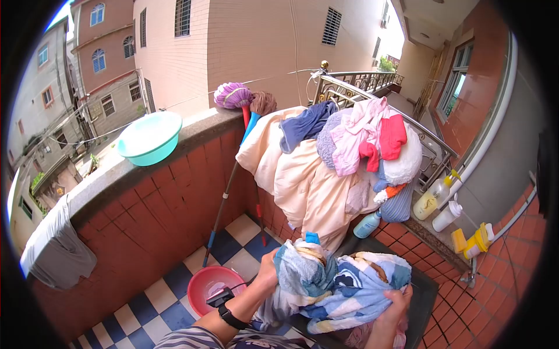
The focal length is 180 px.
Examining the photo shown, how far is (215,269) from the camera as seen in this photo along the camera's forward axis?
109.5 centimetres

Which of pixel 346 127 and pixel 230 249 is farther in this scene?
pixel 230 249

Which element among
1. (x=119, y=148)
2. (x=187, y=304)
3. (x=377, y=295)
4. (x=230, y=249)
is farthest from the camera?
(x=230, y=249)

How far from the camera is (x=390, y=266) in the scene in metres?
0.236

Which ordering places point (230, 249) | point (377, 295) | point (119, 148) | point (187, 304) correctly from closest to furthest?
point (377, 295)
point (119, 148)
point (187, 304)
point (230, 249)

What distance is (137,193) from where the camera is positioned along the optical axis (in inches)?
25.28

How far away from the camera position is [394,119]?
20.29 inches

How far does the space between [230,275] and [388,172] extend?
1.217 metres

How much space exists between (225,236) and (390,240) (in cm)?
123.8

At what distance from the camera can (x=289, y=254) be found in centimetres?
36.8

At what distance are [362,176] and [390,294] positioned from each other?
19.13 inches

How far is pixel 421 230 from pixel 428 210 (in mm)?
126

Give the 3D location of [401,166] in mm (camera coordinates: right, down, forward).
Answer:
(405, -25, 485)

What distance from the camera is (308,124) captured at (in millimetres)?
737

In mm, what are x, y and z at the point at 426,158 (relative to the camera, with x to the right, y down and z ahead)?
(1547, -161, 1376)

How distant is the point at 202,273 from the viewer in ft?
3.368

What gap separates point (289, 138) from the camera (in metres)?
0.757

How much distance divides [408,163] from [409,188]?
134mm

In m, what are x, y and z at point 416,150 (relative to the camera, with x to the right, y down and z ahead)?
(0.491, -0.084, 0.489)

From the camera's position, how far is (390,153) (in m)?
0.478

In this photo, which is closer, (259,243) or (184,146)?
(184,146)

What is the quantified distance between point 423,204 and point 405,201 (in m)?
0.109
